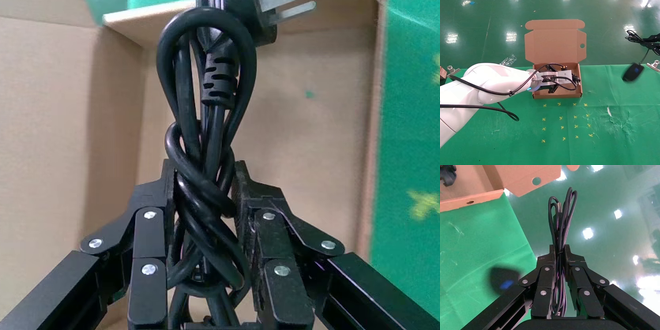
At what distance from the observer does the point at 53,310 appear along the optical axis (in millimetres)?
79

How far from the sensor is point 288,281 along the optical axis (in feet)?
0.304

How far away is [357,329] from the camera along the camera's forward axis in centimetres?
9.8

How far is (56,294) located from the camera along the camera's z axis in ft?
0.271

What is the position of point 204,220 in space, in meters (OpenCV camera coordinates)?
(-0.007, 0.022, 0.136)

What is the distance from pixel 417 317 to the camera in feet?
0.286

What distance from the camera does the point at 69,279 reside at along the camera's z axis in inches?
3.46

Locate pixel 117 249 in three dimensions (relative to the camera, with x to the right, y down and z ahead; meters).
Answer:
(-0.032, 0.026, 0.104)

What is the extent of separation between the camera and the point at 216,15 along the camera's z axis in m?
0.126

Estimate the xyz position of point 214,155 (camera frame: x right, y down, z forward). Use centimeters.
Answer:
(-0.3, -0.4, 13.9)

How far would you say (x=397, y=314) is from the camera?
8.8 centimetres

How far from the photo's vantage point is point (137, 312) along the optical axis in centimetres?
7.9
